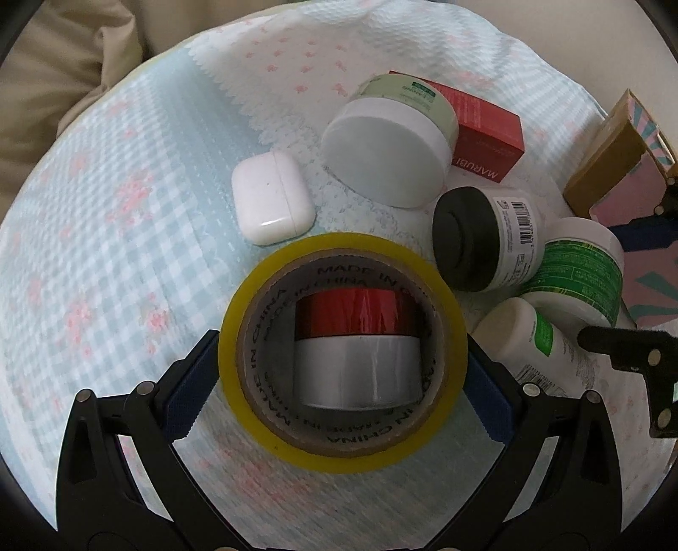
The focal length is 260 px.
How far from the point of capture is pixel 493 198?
0.319ft

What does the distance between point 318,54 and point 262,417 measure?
1.010ft

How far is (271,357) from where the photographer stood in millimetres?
112

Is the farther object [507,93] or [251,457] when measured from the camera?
[507,93]

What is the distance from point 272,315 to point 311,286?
0.020 meters

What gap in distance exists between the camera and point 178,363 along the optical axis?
3.01 inches

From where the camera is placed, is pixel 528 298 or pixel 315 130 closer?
pixel 528 298

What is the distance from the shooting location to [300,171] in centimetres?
14.7

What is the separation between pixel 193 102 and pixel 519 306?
29.3cm

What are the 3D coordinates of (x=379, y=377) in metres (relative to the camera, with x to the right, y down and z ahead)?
(0.013, 0.038, 0.079)

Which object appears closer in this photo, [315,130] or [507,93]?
[315,130]

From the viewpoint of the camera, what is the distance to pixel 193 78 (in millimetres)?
206

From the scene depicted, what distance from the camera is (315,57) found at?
0.691 ft

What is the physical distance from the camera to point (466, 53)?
233mm

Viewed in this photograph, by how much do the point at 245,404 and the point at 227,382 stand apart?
0.034 feet

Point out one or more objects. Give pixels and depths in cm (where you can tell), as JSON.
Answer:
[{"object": "red-and-silver roll", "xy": [355, 343], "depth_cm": 8.3}, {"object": "red box", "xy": [483, 135], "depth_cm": 13.1}, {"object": "checked cloth", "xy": [106, 220]}]

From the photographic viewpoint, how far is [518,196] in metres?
0.101

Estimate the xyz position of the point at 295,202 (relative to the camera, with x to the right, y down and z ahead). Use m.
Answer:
(-0.023, -0.031, 0.134)
